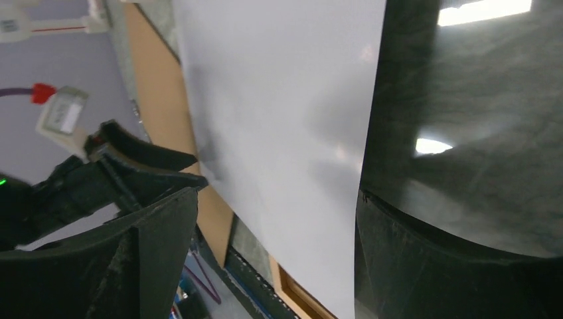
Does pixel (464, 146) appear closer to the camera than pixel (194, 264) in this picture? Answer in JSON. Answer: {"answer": true}
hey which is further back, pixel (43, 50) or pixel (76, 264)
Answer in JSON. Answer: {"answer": "pixel (43, 50)"}
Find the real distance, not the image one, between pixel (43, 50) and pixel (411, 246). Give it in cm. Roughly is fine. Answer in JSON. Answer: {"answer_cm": 84}
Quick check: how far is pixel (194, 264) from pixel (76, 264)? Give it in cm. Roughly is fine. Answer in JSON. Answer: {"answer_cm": 70}
